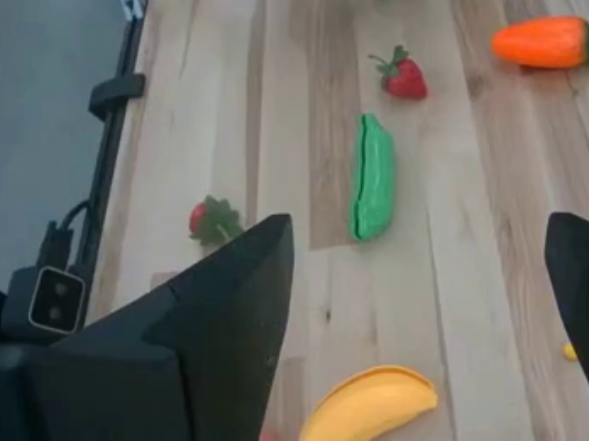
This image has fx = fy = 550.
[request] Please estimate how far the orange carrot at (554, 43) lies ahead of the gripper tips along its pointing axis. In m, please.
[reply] 0.309
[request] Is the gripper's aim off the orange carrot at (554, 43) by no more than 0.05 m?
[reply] no
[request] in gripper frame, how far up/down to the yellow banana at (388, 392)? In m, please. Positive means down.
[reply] 0.193
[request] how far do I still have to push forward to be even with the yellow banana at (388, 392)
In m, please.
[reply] 0.150
